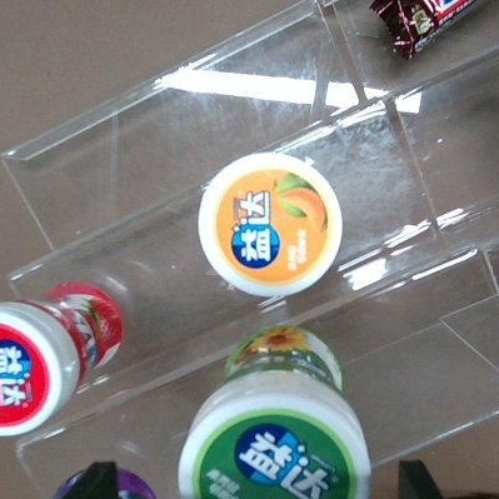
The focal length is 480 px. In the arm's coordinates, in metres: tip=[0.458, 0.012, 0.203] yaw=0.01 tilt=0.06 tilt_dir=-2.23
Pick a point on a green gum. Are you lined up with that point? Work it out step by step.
Green gum: pixel (274, 468)
Where the gripper would land: (263, 466)
Error right in the image ≈ 0.005 m
Error up in the image ≈ 0.010 m
Image right, in the arm's axes = (cos(yaw), sin(yaw)) = (cos(0.01), sin(0.01)) = (1.000, 0.010)
Image up, in the arm's axes = (-sin(yaw), cos(yaw)) = (-0.010, 1.000)
Move = error right × image right + error up × image up = 0.005 × (1.000, 0.010) + 0.010 × (-0.010, 1.000) = (0.005, 0.010) m
New position = tip + move = (0.458, 0.012) + (0.005, 0.010) = (0.463, 0.022) m
Length of the move = √(0.005² + 0.010²) = 0.011 m
Lined up (within 0.02 m)? 0.011 < 0.02, so yes
